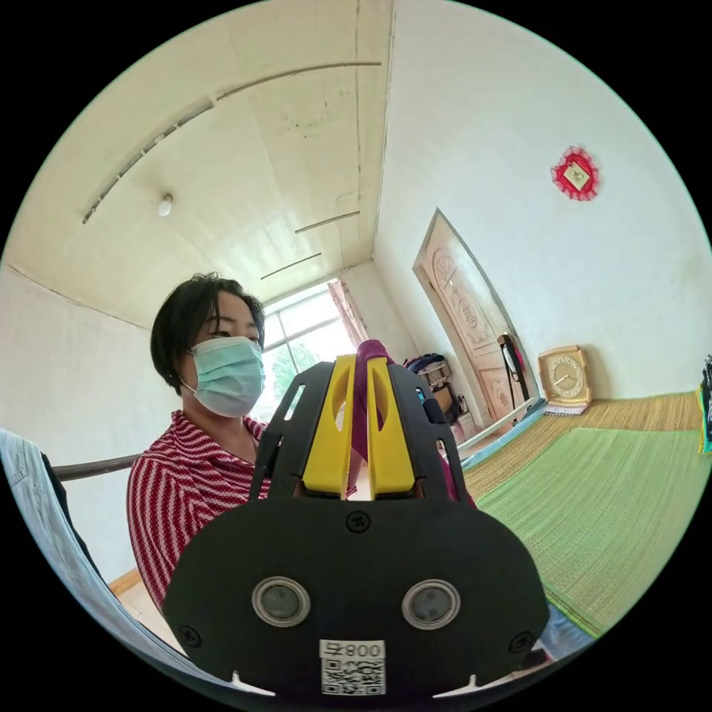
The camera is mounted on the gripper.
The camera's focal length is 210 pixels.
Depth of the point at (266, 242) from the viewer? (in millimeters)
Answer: 2045 millimeters
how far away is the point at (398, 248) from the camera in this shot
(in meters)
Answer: 2.280 meters
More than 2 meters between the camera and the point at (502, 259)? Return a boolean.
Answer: false
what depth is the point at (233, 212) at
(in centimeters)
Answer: 146.7 centimeters
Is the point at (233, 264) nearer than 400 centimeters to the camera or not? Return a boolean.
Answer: true
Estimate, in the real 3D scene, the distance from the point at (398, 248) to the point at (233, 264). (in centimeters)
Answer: 201.4 centimeters
